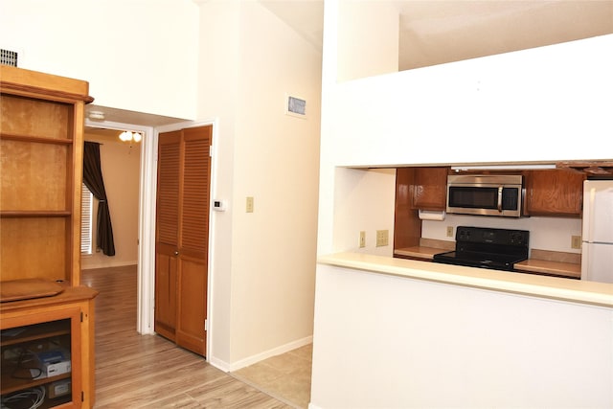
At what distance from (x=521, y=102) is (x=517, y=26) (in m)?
1.70

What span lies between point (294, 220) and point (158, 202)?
142 cm

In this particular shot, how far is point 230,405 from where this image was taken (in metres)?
2.93

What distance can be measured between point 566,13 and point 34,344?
13.8 ft

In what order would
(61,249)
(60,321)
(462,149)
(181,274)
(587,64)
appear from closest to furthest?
(587,64) → (462,149) → (60,321) → (61,249) → (181,274)

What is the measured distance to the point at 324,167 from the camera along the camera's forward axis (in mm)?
2742

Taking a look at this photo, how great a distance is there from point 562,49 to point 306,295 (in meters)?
3.01

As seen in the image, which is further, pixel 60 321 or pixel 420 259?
pixel 420 259

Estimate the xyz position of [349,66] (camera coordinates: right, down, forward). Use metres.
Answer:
(0.28, -0.91, 2.77)

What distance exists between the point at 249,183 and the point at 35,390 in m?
2.01

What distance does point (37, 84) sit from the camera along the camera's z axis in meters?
2.80

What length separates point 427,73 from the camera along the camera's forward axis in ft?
7.50

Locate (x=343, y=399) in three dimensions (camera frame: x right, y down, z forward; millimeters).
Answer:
(232, 1229, 2648)

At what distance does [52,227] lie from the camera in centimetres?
310

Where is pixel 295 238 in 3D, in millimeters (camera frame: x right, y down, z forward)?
(-105, 319, 4004)

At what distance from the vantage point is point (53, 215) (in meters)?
3.01

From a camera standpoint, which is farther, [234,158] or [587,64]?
[234,158]

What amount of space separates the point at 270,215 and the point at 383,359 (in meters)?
1.69

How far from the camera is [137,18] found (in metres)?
3.42

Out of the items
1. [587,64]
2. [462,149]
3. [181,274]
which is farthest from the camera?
[181,274]

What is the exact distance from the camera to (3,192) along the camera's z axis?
288 cm

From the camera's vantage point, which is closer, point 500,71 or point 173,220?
point 500,71

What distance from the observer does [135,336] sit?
4.29m
